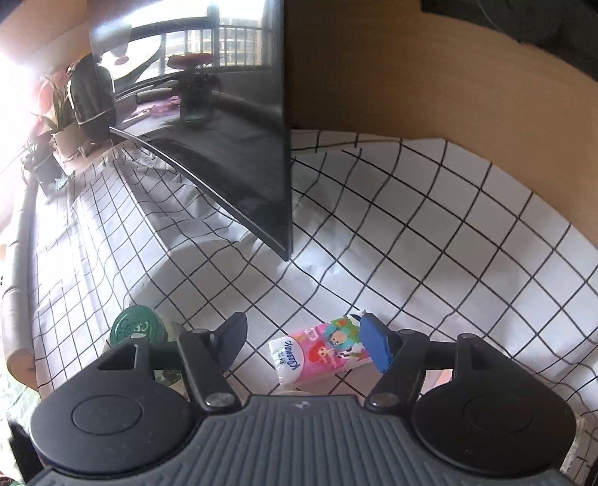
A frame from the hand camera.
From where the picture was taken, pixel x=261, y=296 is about 35.3 cm away.
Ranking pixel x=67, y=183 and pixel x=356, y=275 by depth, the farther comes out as pixel x=67, y=183.
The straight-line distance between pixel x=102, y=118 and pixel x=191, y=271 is 64.5 cm.
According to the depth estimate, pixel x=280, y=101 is 16.3 cm from the camera.
